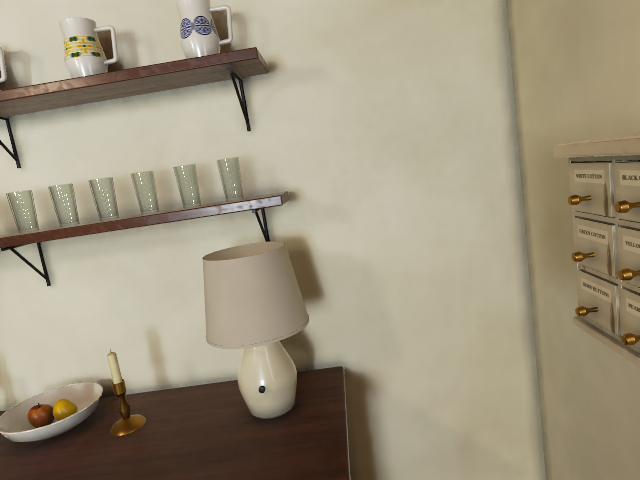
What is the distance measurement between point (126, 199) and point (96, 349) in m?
0.474

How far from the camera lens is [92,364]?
4.585ft

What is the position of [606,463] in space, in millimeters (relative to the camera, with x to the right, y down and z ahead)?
(648, 506, 1030)

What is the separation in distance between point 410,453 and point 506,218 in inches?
30.57

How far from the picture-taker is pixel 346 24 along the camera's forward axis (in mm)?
1220

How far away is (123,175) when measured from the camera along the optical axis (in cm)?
130.1

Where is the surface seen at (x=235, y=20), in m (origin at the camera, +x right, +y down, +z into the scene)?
(-0.228, -0.591, 1.226)

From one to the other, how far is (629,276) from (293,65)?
0.970m

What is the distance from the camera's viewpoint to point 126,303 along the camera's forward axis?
1.363 m

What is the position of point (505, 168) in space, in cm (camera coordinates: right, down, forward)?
(51.7, -19.9, 126.9)

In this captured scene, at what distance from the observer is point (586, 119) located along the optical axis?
909 mm

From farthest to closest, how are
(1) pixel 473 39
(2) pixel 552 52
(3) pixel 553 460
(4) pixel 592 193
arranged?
1. (3) pixel 553 460
2. (1) pixel 473 39
3. (2) pixel 552 52
4. (4) pixel 592 193

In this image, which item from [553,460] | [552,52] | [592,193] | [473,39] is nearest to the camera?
[592,193]

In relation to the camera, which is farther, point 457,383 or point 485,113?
point 457,383

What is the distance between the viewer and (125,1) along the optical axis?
1.226 meters

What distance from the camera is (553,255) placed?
1.141m

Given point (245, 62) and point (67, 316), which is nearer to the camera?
point (245, 62)

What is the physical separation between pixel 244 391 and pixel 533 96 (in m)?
1.018

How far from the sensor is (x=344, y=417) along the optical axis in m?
1.089

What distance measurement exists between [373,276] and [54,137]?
3.256 feet

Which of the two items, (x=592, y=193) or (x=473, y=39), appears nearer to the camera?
(x=592, y=193)

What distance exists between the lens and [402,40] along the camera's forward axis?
122.2 cm

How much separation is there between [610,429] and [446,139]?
79.4 cm
